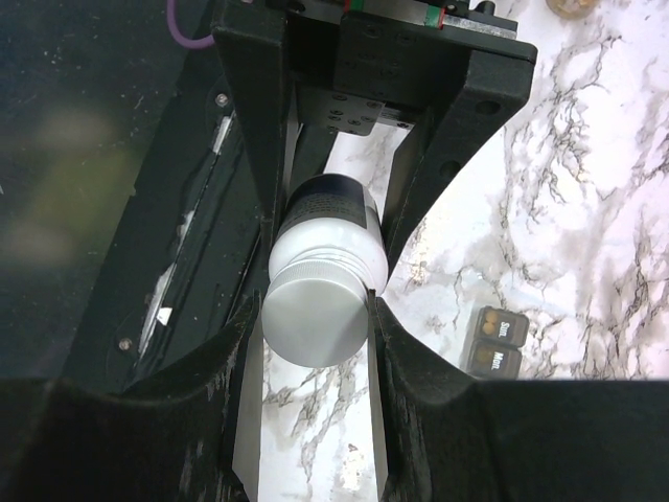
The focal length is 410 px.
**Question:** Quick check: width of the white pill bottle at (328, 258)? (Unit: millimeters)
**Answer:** 49

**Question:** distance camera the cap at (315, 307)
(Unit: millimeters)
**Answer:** 140

